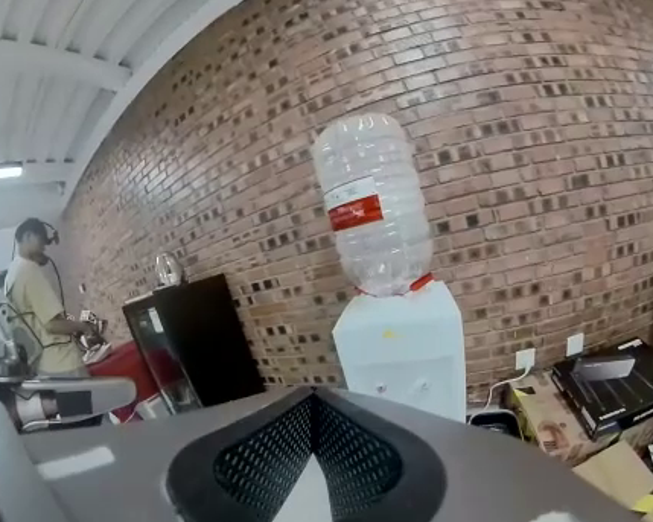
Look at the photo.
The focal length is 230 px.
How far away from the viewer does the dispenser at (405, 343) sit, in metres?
0.475

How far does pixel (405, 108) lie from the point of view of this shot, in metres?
0.748

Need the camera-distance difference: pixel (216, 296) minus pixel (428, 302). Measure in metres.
0.527

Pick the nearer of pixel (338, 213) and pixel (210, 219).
pixel (338, 213)

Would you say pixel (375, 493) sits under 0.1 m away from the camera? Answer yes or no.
Yes

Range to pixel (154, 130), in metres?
1.147

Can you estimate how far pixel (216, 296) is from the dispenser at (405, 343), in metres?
0.893

